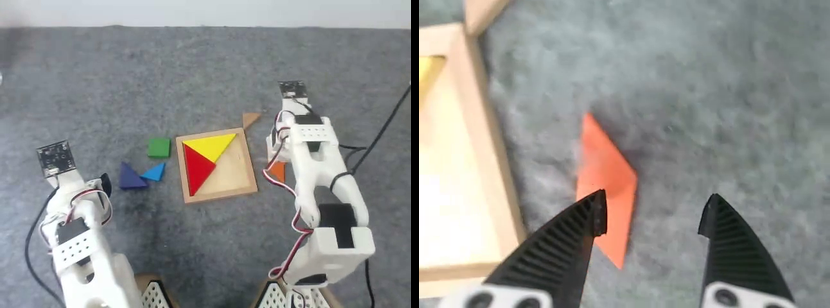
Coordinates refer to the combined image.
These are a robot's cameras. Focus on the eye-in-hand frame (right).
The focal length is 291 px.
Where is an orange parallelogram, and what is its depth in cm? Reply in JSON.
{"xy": [604, 183], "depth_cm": 13.7}
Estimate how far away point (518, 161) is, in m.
0.136
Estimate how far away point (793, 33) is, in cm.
11.6
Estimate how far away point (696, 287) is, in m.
0.153
